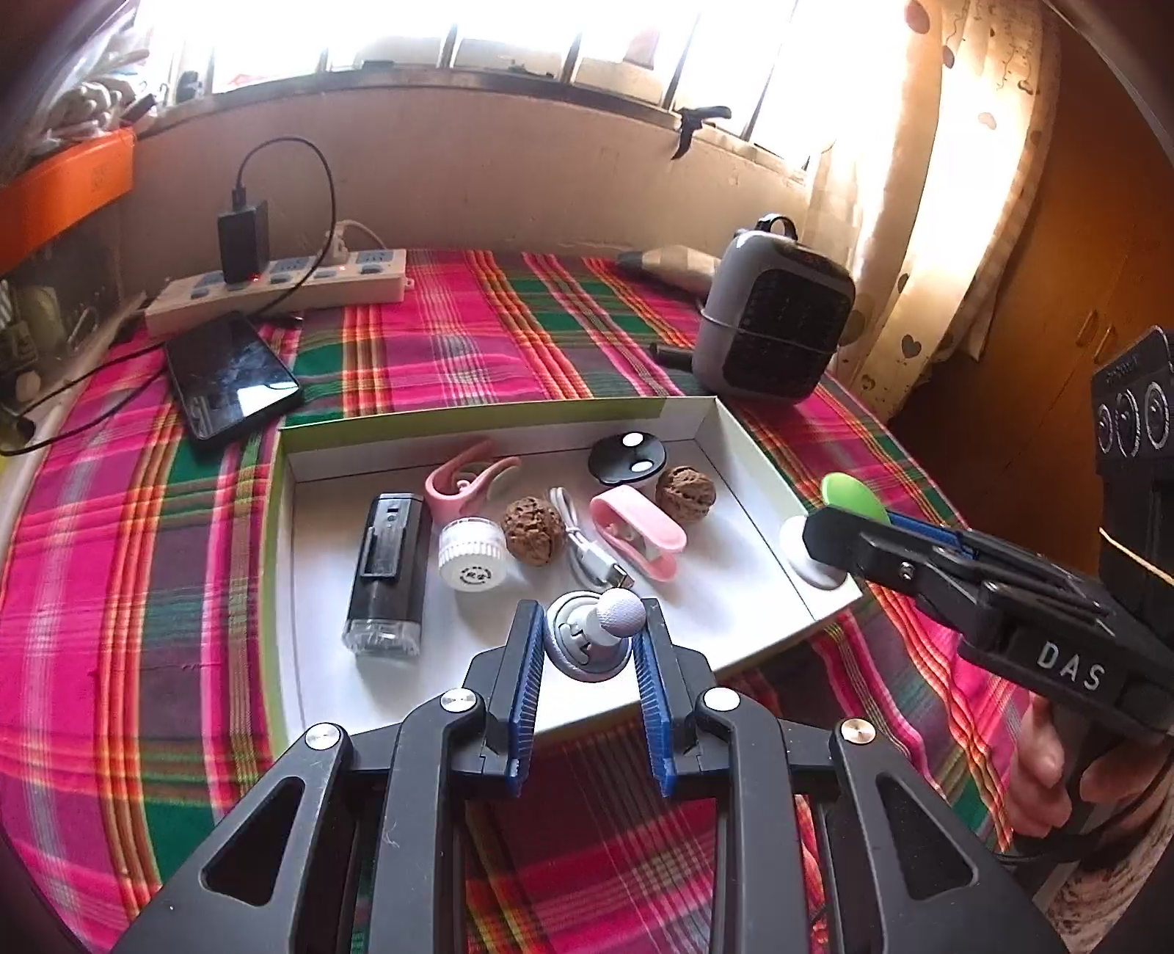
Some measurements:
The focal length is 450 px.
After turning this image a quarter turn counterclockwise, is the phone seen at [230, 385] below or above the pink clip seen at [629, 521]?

below

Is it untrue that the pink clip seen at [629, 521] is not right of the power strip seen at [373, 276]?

yes

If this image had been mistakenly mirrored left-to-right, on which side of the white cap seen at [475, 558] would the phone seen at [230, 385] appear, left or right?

right

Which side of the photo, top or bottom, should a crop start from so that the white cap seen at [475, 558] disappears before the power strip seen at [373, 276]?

bottom

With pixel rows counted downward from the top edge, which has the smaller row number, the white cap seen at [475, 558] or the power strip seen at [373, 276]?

the power strip

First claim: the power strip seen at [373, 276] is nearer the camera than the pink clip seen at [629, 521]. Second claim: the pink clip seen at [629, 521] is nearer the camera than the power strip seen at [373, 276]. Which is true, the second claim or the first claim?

the second claim

